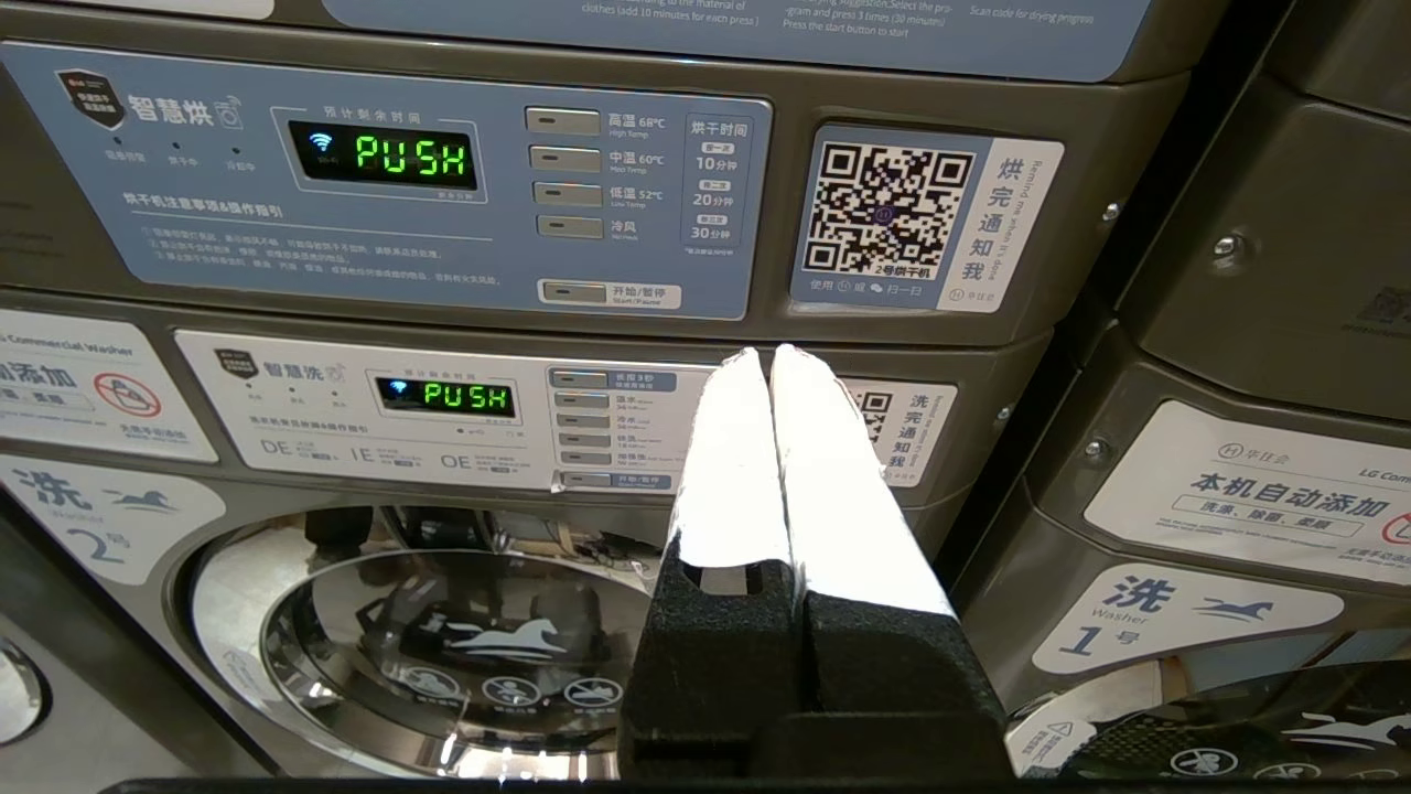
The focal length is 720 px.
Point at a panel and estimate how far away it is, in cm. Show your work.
Location: (387, 175)
Edge pixels: (65, 162), (757, 215)
Span in the image = √((757 − 65)² + (215 − 162)²) = 694 px
Actual span ≈ 28.3 cm
Distance from the camera = focal length × actual span / span in the image = 720 × 28.3 / 694 = 29.4 cm
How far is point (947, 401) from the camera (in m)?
0.39
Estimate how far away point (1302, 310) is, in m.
0.32
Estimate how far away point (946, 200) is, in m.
0.30
